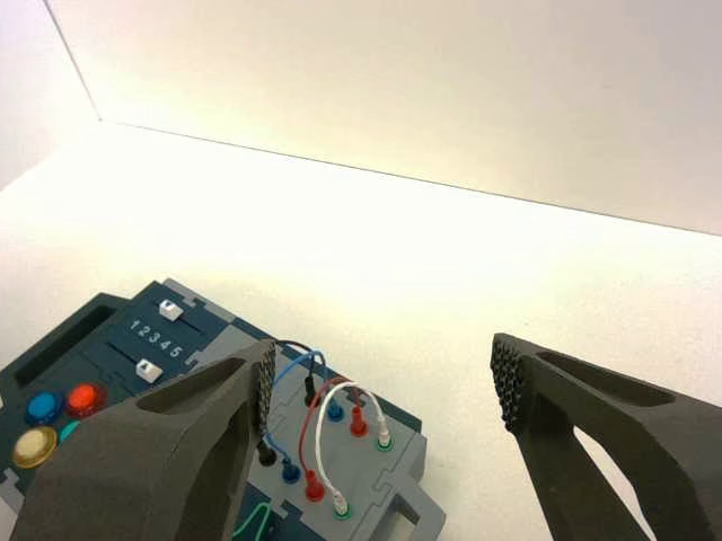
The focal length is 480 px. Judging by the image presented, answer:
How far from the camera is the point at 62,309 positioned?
1.943ft

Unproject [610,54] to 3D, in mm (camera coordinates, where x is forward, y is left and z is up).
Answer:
(514, -267, 231)

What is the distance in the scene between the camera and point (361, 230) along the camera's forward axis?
65.7 centimetres

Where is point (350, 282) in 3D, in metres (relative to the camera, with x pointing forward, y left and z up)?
(0.593, 0.013, -0.015)

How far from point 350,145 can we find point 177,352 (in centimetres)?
42.9

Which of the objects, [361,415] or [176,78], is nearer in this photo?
[361,415]

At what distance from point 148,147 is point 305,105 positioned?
32.1 cm

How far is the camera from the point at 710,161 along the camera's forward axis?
0.551 m

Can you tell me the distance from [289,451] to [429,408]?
0.163m

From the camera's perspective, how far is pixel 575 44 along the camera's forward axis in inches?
20.45

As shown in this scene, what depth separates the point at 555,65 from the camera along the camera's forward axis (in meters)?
0.542

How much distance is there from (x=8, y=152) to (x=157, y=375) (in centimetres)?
61.6

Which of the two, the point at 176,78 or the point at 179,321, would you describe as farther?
the point at 176,78

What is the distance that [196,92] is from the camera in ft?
2.541

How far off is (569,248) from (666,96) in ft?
0.642

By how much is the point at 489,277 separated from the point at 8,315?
0.600 meters

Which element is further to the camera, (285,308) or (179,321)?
(285,308)

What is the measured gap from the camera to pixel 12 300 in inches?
23.91

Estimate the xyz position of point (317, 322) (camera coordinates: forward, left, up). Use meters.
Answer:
(0.553, 0.050, -0.061)

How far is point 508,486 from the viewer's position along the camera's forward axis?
1.370 feet

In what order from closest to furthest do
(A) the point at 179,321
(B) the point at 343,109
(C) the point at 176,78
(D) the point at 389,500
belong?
(D) the point at 389,500 < (A) the point at 179,321 < (B) the point at 343,109 < (C) the point at 176,78

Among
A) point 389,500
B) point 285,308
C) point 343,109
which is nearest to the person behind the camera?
point 389,500

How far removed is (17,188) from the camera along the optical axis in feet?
2.561
